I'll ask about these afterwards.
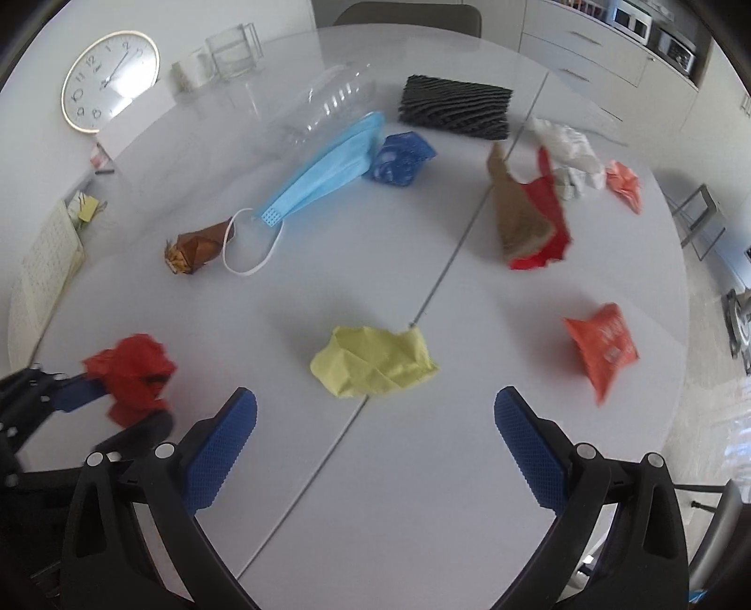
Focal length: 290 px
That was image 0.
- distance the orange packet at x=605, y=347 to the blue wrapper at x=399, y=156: 7.8 in
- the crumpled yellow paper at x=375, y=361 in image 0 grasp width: 1.4 in
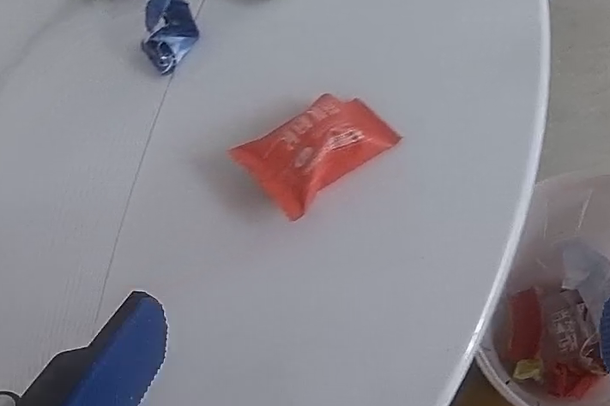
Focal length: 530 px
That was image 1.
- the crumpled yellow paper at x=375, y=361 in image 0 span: 2.6 in
